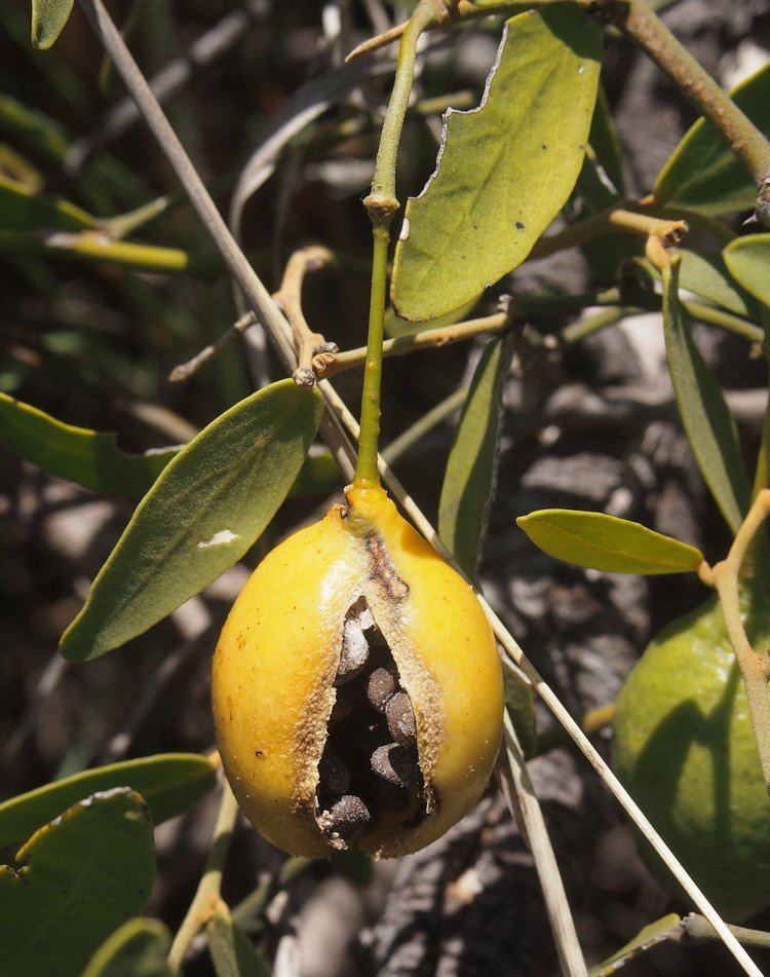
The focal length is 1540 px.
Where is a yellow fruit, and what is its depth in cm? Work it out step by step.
Location: (357, 688)
Endpoints: (354, 842), (360, 488)
Span in pixels = sqrt((360 - 354)^2 + (842 - 488)^2) = 354 px
True span ≈ 5.1 cm
Distance from the camera = focal length * true span / span in pixels = 1540 * 5.1 / 354 = 22.2 cm
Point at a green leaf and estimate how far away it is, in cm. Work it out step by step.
Location: (502, 164)
Endpoints: (416, 318), (582, 13)
Span in pixels = sqrt((582 - 416)^2 + (318 - 13)^2) = 347 px
True span ≈ 5.1 cm
Distance from the camera = focal length * true span / span in pixels = 1540 * 5.1 / 347 = 22.6 cm
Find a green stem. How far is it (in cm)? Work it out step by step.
Location: (374, 364)
Endpoints: (366, 485), (382, 226)
Span in pixels = sqrt((382 - 366)^2 + (485 - 226)^2) = 259 px
True span ≈ 3.6 cm
Distance from the camera = focal length * true span / span in pixels = 1540 * 3.6 / 259 = 21.4 cm
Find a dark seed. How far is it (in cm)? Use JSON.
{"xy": [351, 652], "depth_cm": 22.0}
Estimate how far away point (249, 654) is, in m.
0.218
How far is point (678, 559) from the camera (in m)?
0.241
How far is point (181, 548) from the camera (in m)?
0.233
